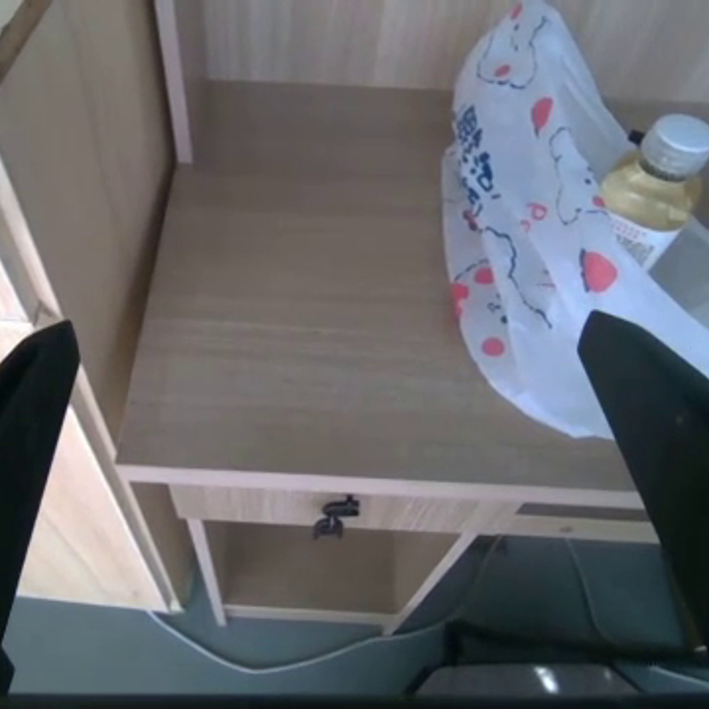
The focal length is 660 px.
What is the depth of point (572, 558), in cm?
116.6
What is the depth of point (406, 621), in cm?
110.0
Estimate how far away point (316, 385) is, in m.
0.517
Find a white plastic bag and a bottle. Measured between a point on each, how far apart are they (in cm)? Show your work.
White plastic bag: at (544, 268), depth ≈ 46.2 cm
Bottle: at (652, 186), depth ≈ 43.5 cm
Offset across the image ≈ 8.0 cm
Depth offset = 46.2 - 43.5 = 2.7 cm
Total distance = sqrt(offset across the image^2 + depth offset^2) = sqrt(8.0^2 + 2.7^2) = 8.4 cm
